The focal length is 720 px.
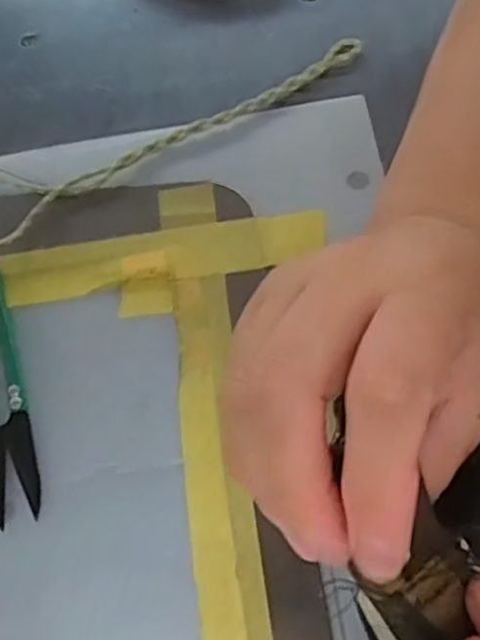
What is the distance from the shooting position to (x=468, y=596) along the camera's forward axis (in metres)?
0.19

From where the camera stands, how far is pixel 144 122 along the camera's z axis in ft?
1.14

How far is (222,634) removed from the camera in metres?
0.26

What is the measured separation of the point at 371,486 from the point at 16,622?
16.0cm

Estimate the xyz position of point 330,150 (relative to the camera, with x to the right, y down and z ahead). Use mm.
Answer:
(41, -78, 323)

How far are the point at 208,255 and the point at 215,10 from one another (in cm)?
16.0

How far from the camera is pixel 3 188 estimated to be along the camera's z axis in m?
0.32

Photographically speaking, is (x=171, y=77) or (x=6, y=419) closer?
(x=6, y=419)

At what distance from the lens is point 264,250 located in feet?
0.99

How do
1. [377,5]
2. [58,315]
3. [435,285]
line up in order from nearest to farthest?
[435,285]
[58,315]
[377,5]

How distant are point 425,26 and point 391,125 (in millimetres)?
58

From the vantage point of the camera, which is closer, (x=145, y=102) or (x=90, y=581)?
(x=90, y=581)

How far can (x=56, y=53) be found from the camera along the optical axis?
13.99 inches

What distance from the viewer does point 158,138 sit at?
0.32 metres

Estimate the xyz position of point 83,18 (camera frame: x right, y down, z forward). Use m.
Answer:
(-0.084, -0.160, 0.362)

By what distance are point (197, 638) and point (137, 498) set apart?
0.165 ft

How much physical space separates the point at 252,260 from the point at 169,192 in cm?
5.0

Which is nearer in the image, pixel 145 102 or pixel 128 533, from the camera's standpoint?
pixel 128 533

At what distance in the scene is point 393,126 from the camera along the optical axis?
32.8 cm

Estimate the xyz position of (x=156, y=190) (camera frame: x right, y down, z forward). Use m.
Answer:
(-0.037, -0.058, 0.315)

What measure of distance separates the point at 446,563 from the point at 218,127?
211mm

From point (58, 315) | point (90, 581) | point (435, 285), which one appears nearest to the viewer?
point (435, 285)

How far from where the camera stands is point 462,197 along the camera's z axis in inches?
9.80
